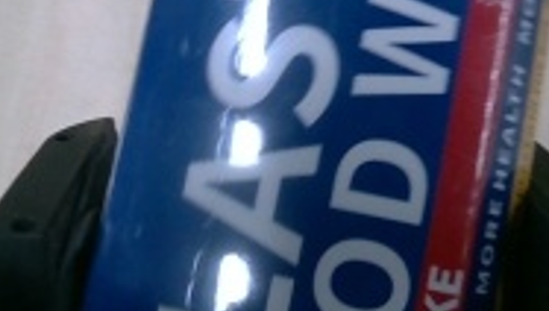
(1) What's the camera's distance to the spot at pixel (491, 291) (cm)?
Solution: 6.6 centimetres
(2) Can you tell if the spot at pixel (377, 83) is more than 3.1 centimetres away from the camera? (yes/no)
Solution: yes
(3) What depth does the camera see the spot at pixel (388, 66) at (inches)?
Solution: 2.4 inches
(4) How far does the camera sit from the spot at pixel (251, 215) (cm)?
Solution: 6.2 centimetres
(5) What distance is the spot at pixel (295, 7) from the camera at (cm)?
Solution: 6.2 centimetres
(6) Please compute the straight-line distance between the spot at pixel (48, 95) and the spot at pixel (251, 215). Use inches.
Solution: 6.6 inches
